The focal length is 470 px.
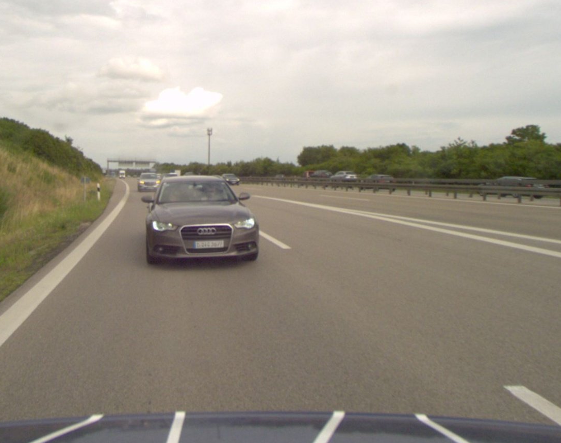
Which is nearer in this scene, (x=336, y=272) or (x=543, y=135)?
(x=336, y=272)

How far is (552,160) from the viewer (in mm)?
45957

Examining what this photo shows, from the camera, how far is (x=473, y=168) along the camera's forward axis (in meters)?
54.2

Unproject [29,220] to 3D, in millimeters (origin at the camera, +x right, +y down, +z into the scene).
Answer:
(-9409, 55, 15994)

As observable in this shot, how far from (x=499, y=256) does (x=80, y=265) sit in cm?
767

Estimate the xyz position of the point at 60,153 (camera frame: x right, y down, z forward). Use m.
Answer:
(-27.49, -8.29, 53.43)

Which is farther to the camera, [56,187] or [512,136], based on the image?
[512,136]

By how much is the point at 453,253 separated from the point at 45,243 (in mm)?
9004

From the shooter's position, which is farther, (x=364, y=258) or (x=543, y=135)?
(x=543, y=135)

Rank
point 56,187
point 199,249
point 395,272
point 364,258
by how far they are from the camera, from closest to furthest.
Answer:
point 199,249 → point 395,272 → point 364,258 → point 56,187

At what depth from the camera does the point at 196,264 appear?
8337 mm

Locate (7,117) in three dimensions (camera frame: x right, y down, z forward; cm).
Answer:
(-4068, -1522, 6183)

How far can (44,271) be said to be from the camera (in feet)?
25.6

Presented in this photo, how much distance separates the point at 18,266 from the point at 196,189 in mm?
3634

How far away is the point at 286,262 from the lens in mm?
8798

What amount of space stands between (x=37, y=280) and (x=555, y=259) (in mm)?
8723

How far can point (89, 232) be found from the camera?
1245 cm

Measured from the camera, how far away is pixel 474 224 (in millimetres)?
15046

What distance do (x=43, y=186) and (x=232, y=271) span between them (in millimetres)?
24479

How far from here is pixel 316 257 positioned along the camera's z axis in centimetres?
925

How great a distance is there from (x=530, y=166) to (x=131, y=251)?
46.0 meters

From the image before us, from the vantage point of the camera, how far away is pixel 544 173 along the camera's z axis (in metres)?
45.7

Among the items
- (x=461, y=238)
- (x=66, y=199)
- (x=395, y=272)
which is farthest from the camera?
(x=66, y=199)
